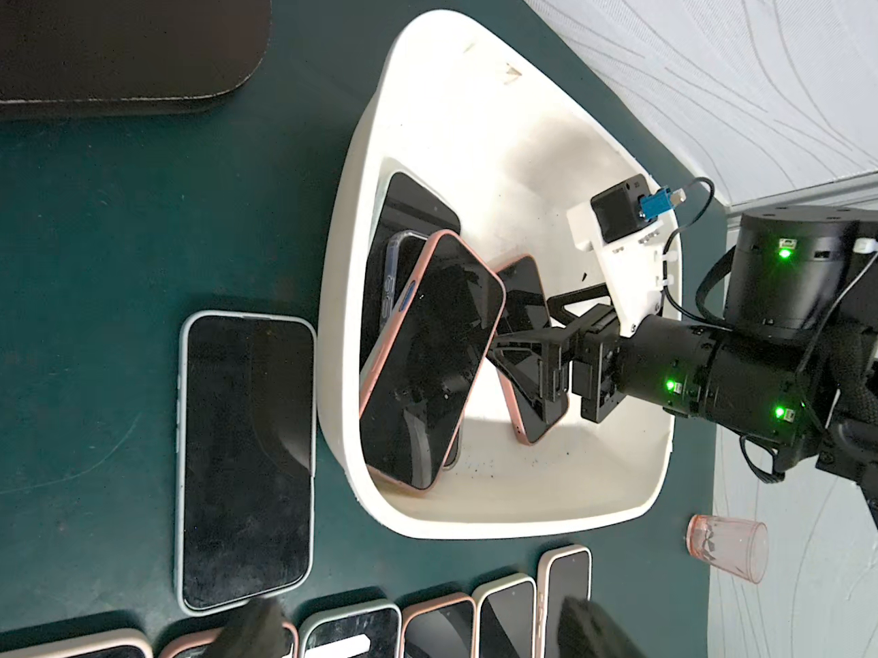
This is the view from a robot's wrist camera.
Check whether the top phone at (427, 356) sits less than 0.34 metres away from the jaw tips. yes
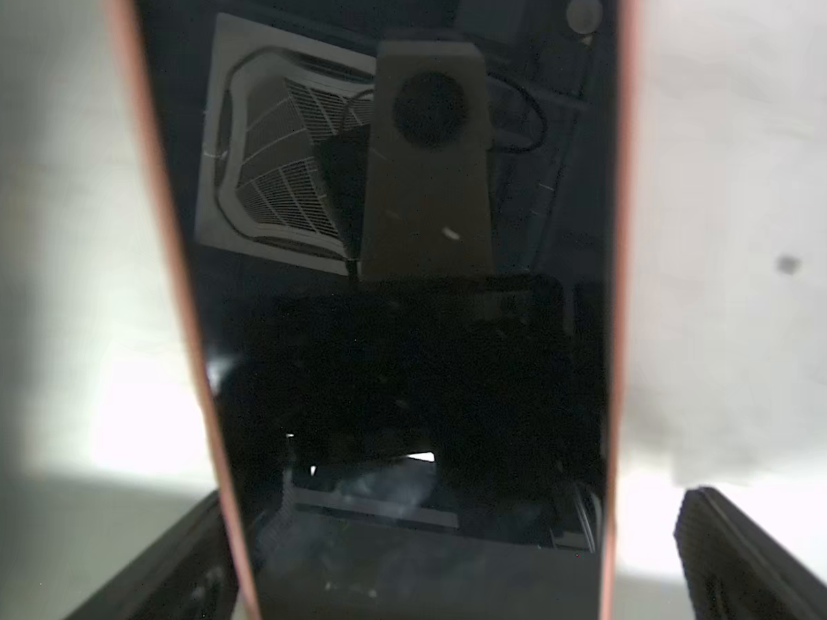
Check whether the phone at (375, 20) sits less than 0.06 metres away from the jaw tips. no
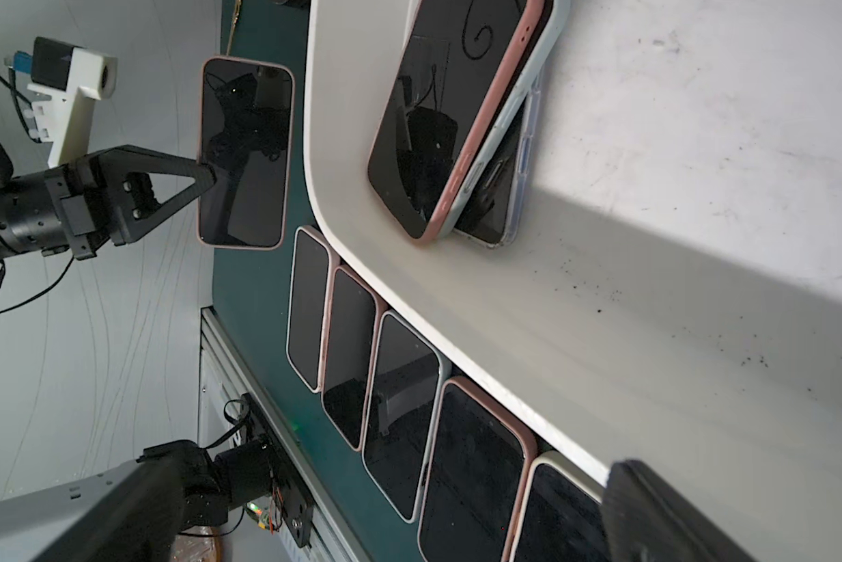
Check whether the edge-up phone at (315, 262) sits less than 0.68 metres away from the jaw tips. yes
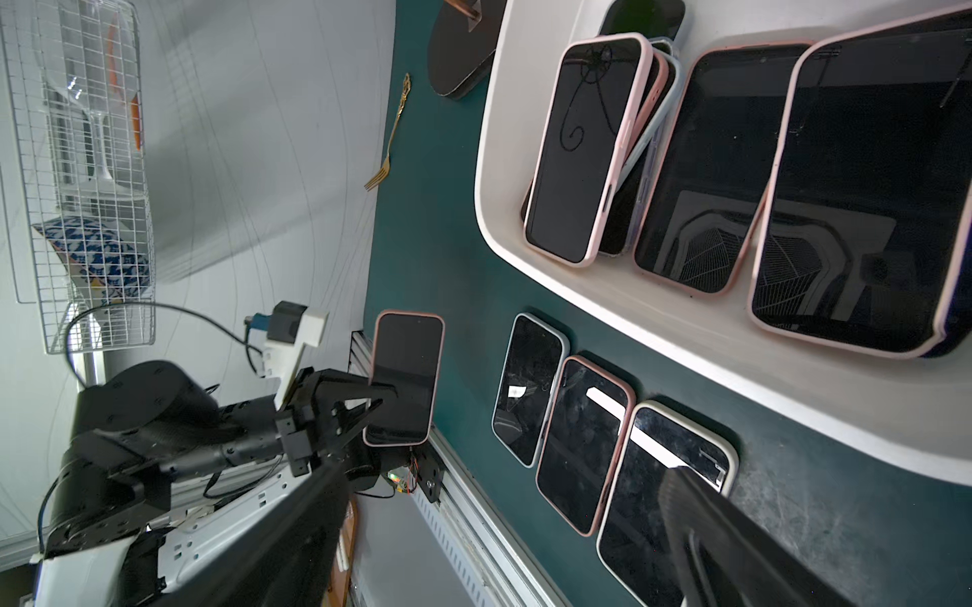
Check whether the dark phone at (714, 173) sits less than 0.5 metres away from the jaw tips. yes
